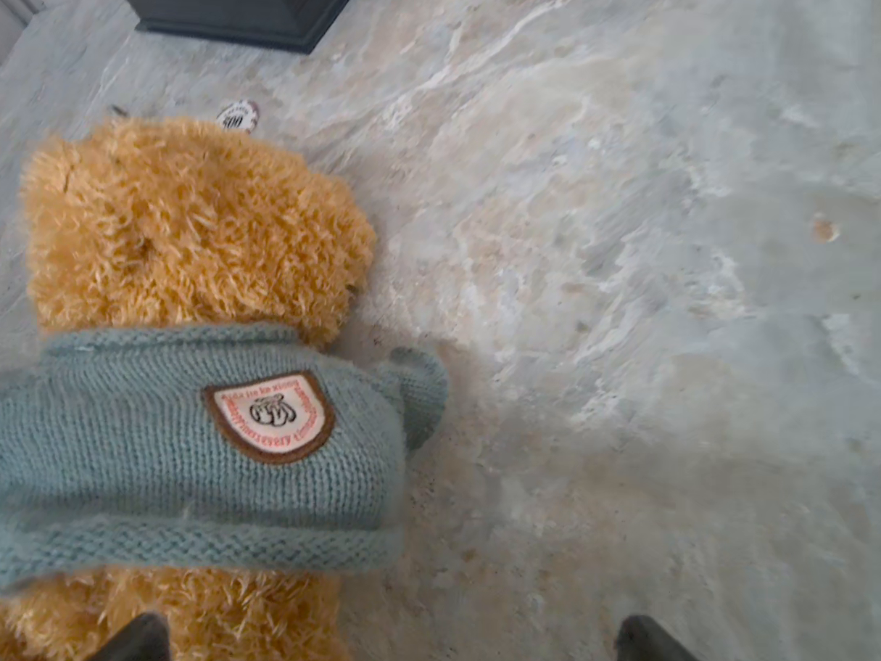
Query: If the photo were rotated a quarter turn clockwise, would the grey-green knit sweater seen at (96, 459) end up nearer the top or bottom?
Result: top
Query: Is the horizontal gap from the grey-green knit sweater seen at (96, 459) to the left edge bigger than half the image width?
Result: no
